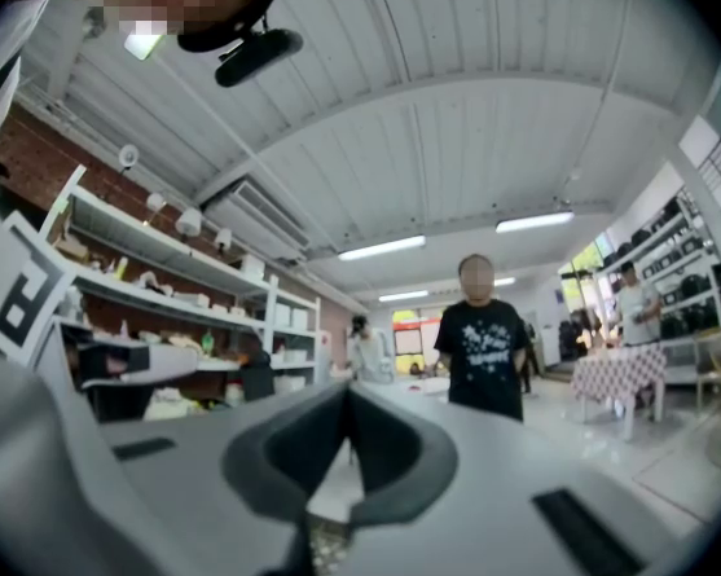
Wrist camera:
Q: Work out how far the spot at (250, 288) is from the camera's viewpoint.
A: ~77.0 inches
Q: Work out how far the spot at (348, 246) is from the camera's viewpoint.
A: ~126.3 inches
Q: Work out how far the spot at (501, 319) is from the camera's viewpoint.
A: ~33.3 inches
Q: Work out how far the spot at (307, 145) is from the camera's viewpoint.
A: ~61.3 inches
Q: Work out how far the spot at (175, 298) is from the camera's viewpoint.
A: ~44.8 inches
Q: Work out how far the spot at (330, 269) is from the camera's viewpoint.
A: ~163.3 inches
